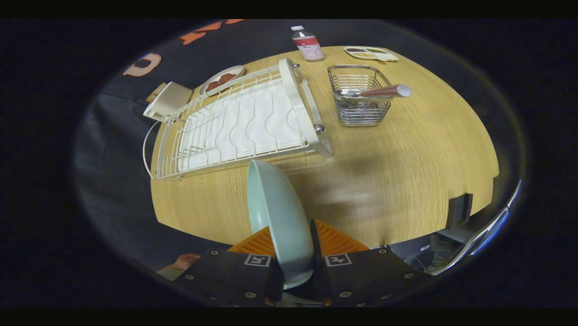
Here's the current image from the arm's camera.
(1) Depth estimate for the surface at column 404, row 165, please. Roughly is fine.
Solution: ~20 centimeters
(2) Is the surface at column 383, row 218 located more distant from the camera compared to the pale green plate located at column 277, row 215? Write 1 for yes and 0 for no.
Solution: 1
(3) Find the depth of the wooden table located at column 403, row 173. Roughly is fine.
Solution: ~20 centimeters
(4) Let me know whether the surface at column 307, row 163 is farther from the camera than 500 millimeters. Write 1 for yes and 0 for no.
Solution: 0
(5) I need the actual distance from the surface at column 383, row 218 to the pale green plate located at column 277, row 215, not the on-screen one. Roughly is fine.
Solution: ~19 centimeters
